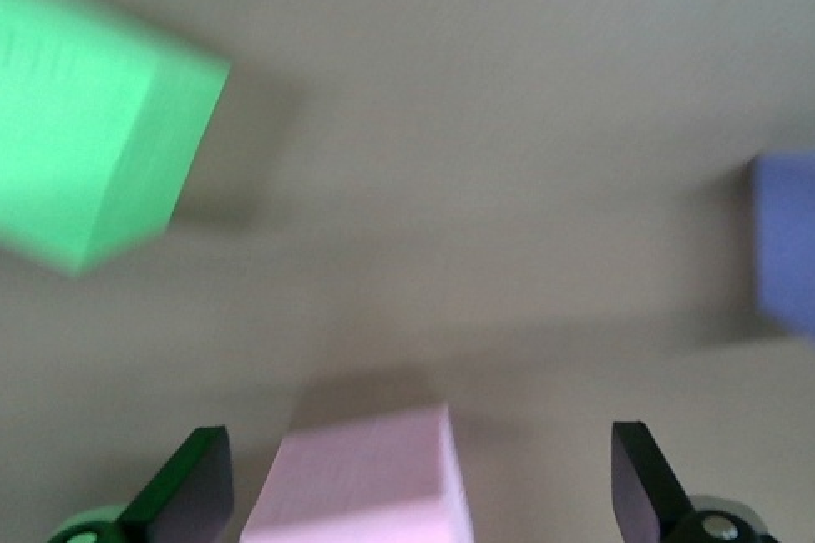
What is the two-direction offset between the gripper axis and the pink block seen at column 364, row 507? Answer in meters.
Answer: The in-plane displacement from the gripper axis to the pink block seen at column 364, row 507 amounts to 0.019 meters left and 0.035 meters down.
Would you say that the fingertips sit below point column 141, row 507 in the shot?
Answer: No.
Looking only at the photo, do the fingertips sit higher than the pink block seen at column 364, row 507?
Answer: Yes.
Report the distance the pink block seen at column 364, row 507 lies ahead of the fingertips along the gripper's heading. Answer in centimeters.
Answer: The fingertips would draw level with the pink block seen at column 364, row 507 after a forward move of 2.4 centimeters.
